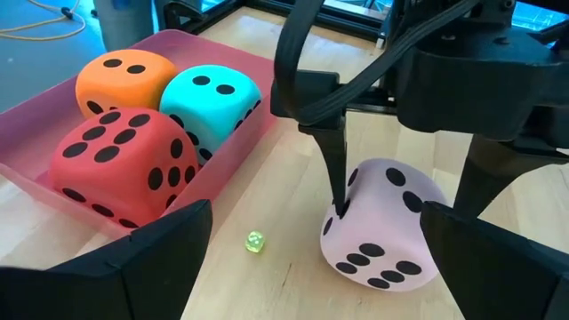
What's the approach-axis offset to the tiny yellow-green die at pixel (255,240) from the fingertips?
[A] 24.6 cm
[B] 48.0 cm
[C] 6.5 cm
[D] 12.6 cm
[D]
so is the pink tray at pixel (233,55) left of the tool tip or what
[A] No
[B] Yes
[B]
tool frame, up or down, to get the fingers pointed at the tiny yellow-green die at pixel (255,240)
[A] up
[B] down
[B]
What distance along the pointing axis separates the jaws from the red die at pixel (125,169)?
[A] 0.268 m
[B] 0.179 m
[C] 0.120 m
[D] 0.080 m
[D]
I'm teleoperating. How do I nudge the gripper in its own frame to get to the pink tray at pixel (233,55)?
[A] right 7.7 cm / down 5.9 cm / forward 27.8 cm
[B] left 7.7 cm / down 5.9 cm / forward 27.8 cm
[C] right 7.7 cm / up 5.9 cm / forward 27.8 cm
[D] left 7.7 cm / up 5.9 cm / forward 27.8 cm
[D]
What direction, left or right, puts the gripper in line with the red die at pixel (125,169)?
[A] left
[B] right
[A]
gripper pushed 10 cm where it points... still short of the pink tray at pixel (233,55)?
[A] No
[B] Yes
[B]
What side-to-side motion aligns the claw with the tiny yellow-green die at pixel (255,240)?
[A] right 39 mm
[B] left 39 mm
[B]
